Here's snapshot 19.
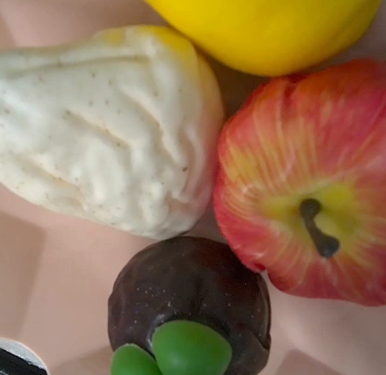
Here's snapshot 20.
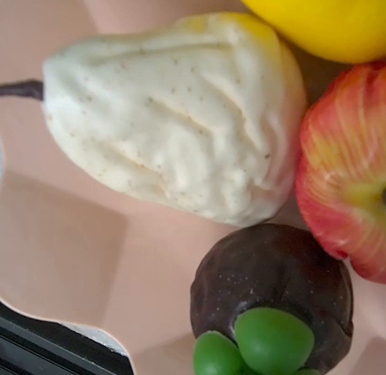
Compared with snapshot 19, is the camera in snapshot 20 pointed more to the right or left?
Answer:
left
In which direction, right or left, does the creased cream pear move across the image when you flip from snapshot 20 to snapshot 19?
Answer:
left
